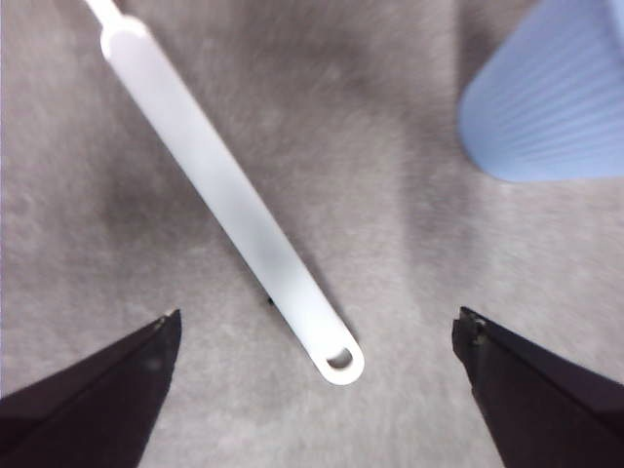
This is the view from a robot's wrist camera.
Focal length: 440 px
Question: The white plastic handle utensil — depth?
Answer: 0.170m, roughly.

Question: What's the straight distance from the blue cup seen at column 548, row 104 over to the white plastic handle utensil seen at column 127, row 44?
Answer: Just about 0.155m.

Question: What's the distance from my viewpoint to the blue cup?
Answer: It's about 0.150m away.

